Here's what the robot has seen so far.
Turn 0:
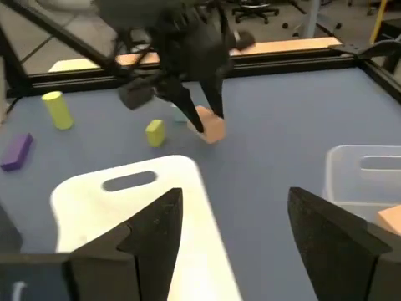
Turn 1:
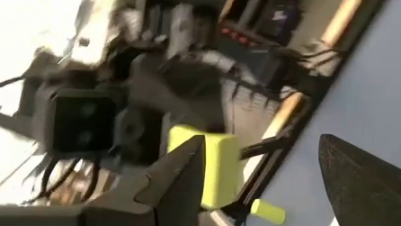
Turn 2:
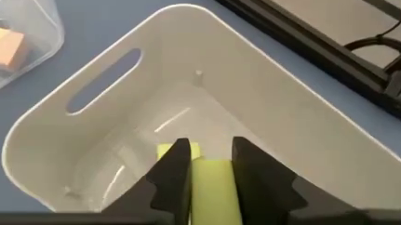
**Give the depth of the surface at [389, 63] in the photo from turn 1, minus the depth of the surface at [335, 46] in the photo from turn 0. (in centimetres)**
-18.6

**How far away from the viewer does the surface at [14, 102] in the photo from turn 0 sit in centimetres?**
56.3

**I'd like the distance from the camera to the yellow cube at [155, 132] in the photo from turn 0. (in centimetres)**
40.5

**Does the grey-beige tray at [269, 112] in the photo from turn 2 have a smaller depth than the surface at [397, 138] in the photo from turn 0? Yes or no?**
yes

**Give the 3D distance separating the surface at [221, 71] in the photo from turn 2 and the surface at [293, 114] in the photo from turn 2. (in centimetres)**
5.5

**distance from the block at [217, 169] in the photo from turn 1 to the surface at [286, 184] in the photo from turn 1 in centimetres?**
51.0

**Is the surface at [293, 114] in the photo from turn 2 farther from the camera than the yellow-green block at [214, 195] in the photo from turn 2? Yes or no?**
yes

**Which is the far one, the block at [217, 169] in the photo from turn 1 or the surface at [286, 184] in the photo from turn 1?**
surface at [286, 184] in the photo from turn 1

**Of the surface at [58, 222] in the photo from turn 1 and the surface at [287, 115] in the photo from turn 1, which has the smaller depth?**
surface at [58, 222] in the photo from turn 1

